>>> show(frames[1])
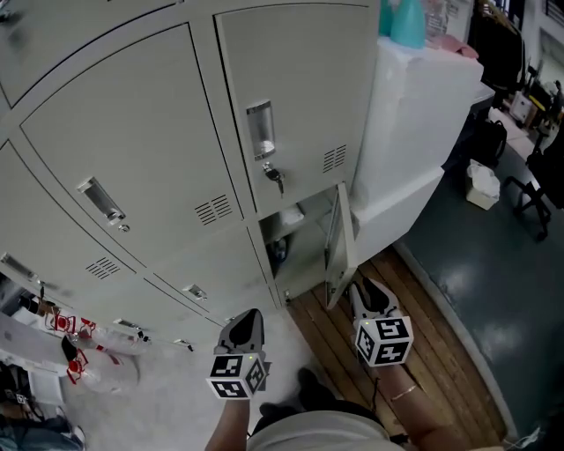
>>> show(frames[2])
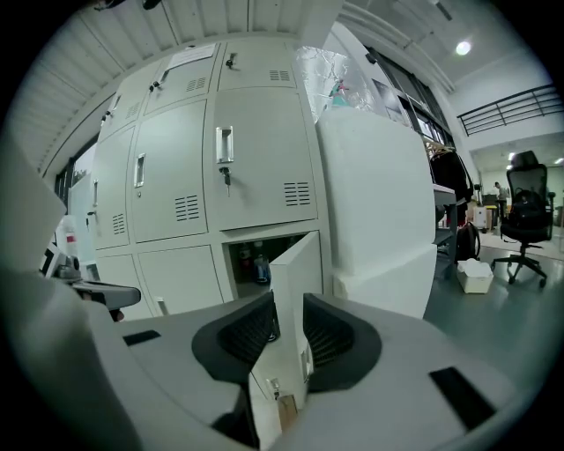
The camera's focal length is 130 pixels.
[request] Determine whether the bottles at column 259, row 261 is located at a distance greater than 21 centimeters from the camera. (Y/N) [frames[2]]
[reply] Y
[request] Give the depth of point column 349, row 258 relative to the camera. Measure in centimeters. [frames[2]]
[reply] 34.7 centimeters
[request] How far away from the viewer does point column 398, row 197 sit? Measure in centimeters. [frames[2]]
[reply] 31.6 centimeters
